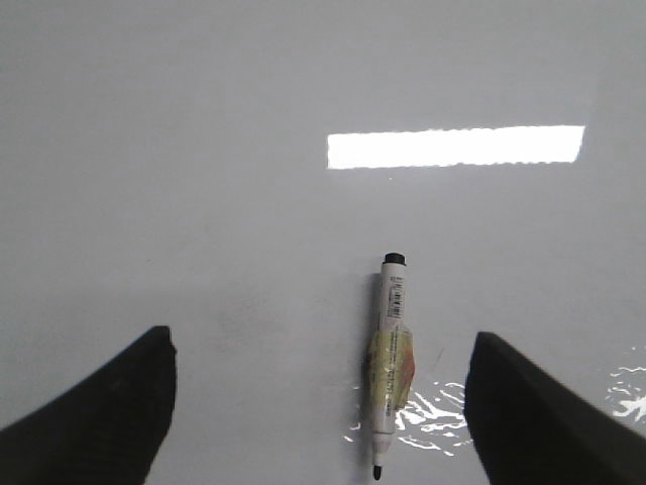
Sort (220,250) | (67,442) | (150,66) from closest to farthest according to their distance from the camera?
1. (67,442)
2. (220,250)
3. (150,66)

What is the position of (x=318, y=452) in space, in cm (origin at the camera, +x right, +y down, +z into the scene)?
(-0.3, 14.0, 30.7)

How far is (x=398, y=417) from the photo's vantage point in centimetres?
31.5

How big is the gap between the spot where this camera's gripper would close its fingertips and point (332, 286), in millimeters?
216

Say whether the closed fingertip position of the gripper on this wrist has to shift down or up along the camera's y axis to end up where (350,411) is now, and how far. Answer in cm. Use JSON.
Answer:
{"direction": "down", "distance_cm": 8.6}

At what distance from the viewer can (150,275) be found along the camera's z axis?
12.78 inches

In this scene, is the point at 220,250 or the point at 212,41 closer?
the point at 220,250

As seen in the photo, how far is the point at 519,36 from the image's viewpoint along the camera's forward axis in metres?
0.385

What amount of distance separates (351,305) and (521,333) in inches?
4.52

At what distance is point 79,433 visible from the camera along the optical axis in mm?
71

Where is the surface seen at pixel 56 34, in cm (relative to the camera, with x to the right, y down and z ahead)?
(-19.0, -13.3, 35.7)

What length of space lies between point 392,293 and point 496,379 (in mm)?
206

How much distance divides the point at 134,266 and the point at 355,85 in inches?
7.85

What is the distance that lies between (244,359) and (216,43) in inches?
8.80

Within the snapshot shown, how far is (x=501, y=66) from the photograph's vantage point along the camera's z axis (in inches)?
14.92

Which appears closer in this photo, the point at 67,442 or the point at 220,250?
the point at 67,442

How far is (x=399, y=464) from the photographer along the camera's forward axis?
309 mm

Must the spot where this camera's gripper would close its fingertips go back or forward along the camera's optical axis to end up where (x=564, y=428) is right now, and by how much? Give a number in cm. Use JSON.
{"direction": "back", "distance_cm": 4.1}

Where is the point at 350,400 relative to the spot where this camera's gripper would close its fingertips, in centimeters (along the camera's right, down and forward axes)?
(1.7, 7.9, 19.9)

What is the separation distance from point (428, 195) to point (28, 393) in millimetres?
284

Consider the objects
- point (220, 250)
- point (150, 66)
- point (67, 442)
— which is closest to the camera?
point (67, 442)

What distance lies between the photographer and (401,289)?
30.6 centimetres

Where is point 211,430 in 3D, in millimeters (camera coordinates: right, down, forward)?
(-68, 127, 305)

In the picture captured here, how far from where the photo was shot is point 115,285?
322 millimetres

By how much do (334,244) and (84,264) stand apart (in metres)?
0.163

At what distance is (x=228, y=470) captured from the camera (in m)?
0.301
